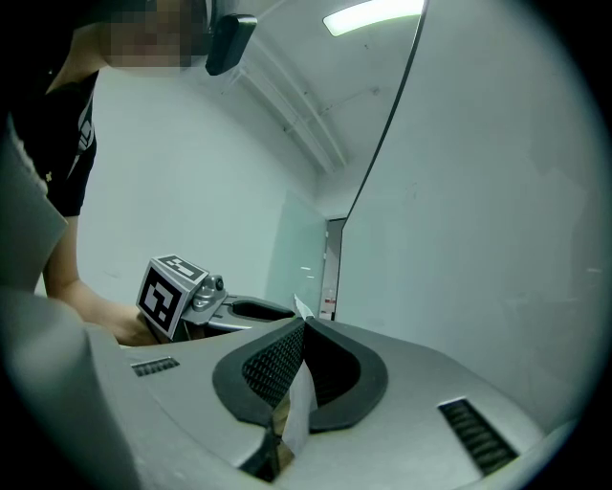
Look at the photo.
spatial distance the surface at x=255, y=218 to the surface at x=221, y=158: 0.67 m.
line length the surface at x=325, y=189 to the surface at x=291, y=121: 1.23 m.
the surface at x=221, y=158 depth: 1.12 m.
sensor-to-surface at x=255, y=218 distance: 1.40 m.
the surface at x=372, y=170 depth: 0.44 m.
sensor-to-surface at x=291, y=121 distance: 1.69 m.
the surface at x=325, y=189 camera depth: 2.46 m.
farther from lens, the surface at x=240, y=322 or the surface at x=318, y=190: The surface at x=318, y=190.
